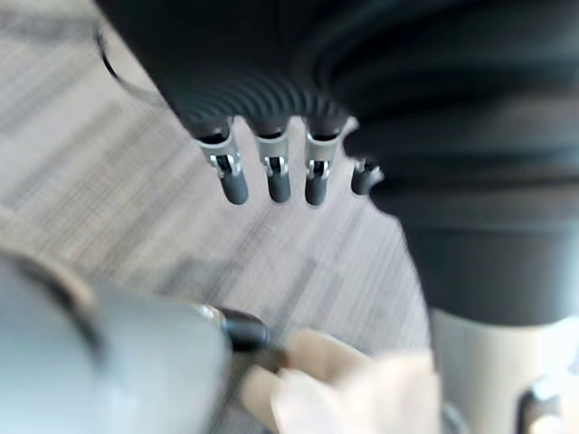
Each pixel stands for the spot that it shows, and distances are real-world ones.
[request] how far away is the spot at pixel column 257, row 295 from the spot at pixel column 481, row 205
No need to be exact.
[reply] 57 cm
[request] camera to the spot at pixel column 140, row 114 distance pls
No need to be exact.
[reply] 64 cm
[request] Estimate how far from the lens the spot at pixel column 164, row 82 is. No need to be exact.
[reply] 8 cm
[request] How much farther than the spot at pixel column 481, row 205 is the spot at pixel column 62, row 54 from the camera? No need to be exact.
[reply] 56 cm
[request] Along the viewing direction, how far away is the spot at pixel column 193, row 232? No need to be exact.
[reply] 59 cm
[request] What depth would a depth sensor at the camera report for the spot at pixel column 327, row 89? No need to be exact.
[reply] 7 cm
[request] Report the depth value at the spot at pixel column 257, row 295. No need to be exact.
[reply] 59 cm
